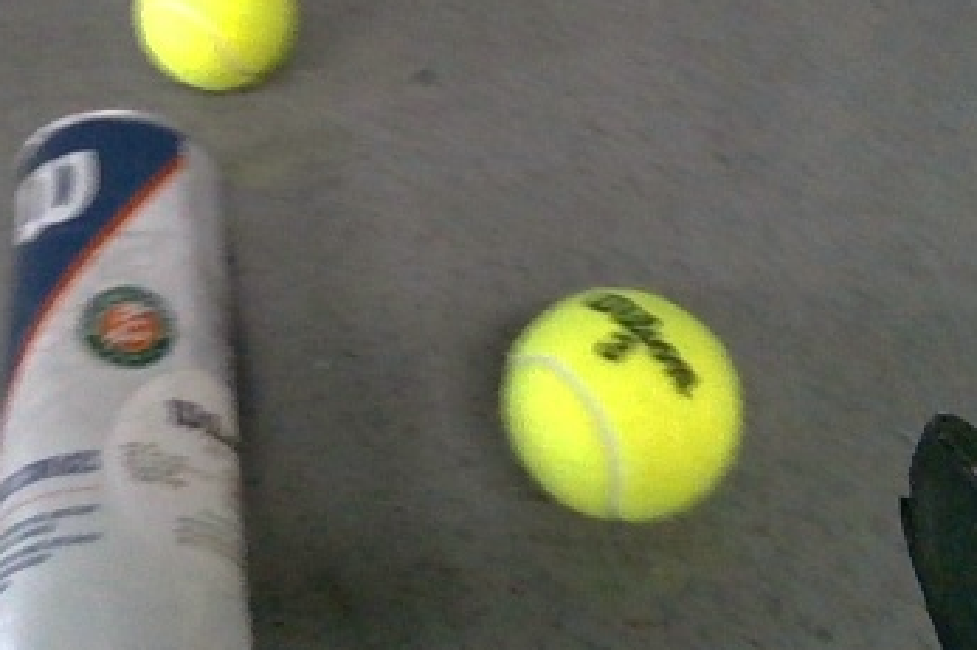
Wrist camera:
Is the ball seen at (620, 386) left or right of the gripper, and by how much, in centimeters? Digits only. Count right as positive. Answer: 7.0
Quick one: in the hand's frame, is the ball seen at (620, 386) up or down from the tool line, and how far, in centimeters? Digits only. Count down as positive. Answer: 12.9
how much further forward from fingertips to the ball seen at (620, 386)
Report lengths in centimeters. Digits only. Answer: 16.0
